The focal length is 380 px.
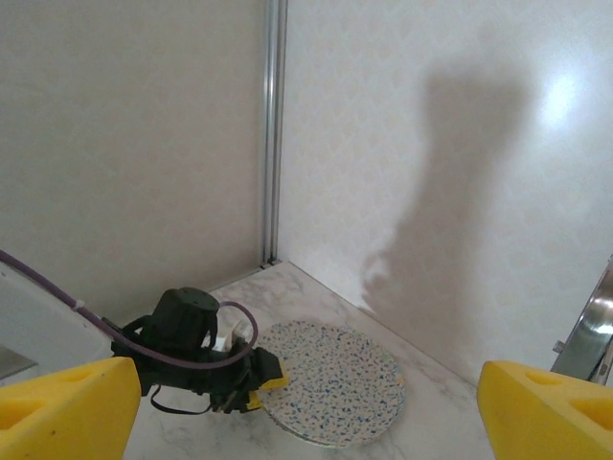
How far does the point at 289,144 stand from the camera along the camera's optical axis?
0.852 m

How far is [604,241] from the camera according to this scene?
45.2 cm

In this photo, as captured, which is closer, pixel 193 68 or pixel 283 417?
pixel 283 417

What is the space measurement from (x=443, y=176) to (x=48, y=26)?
0.616 m

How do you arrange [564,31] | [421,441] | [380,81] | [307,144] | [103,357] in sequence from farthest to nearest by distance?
[307,144], [380,81], [421,441], [564,31], [103,357]

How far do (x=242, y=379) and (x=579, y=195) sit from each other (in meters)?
0.484

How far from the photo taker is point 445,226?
611mm

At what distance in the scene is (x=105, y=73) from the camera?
599 mm

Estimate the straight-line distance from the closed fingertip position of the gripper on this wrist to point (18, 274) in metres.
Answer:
0.352

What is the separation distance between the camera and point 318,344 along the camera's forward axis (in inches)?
27.66

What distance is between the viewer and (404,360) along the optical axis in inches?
27.66

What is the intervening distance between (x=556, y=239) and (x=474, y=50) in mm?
272

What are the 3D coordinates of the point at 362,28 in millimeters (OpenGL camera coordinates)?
(93, 339, -621)

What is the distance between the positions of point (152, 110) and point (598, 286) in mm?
686

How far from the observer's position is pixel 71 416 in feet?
0.227

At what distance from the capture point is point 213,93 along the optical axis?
2.451 ft

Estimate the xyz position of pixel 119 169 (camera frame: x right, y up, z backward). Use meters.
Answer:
(-0.336, 0.115, -0.674)

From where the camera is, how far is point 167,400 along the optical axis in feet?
1.945

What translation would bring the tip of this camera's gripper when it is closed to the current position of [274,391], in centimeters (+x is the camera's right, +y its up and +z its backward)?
(-5.2, -21.7, -50.8)

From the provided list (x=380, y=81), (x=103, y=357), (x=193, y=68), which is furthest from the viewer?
(x=193, y=68)

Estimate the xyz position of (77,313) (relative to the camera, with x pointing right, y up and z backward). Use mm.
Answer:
(-232, -82, -378)

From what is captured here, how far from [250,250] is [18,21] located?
2.091ft

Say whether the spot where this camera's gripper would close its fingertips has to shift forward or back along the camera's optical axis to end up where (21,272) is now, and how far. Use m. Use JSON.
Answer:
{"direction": "forward", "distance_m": 0.245}

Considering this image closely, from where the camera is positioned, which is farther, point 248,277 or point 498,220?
point 248,277

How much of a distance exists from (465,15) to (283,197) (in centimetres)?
54.9

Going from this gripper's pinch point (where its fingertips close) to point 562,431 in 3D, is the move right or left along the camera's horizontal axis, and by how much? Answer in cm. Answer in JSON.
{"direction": "right", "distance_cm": 4.3}

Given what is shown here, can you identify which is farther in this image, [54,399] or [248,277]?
[248,277]
